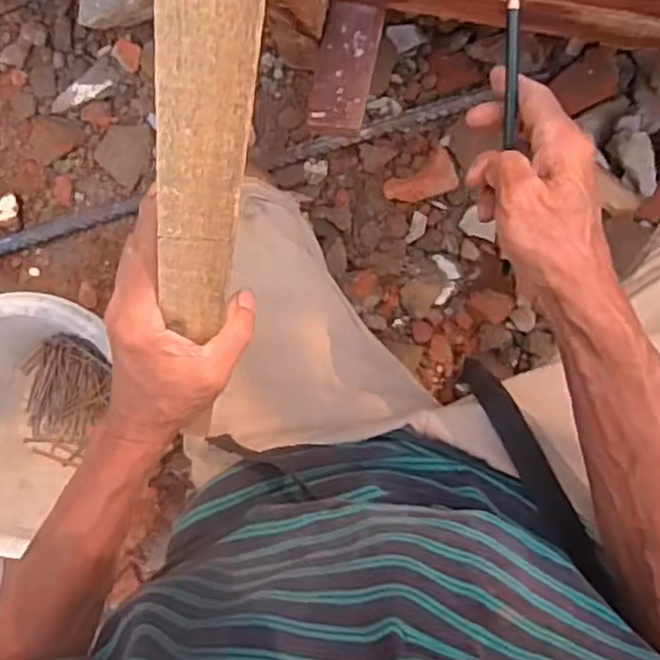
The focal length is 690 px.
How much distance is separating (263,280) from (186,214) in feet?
1.138

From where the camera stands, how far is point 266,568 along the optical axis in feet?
1.177

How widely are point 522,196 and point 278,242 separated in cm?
34.9

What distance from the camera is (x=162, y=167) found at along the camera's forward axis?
298 millimetres

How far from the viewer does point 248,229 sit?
2.237ft

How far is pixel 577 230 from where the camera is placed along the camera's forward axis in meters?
0.376

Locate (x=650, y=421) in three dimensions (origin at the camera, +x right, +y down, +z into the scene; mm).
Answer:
(168, 46, 391)

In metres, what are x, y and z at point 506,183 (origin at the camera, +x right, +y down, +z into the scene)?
(0.093, -0.082, 0.383)

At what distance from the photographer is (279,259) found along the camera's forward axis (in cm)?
68.4

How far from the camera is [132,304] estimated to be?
38.8 centimetres

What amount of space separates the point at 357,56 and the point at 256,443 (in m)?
0.364

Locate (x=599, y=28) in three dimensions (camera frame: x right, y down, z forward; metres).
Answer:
(0.224, -0.260, 0.597)

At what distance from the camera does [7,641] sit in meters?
0.389

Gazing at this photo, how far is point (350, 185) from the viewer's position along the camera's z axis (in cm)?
83.3

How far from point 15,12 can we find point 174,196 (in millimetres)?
682

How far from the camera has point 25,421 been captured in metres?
0.825
